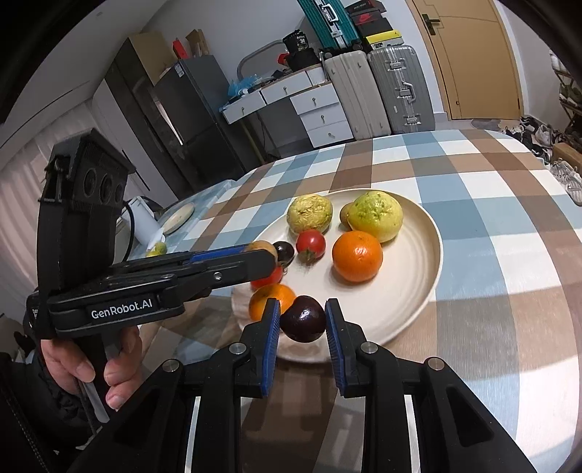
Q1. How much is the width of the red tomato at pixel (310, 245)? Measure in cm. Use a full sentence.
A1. To grasp the red tomato at pixel (310, 245), the gripper must open about 3.1 cm.

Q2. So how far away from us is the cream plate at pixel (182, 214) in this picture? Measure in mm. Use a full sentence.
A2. The estimated depth of the cream plate at pixel (182, 214) from the camera is 914 mm.

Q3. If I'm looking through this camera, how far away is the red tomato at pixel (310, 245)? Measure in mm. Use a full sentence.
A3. The red tomato at pixel (310, 245) is at a depth of 223 mm.

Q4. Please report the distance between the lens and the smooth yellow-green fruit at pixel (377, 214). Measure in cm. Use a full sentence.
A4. The distance from the camera to the smooth yellow-green fruit at pixel (377, 214) is 18.8 cm.

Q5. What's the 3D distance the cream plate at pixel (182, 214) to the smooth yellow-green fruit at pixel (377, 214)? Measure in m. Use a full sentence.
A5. The distance separating the cream plate at pixel (182, 214) and the smooth yellow-green fruit at pixel (377, 214) is roughly 0.959 m.

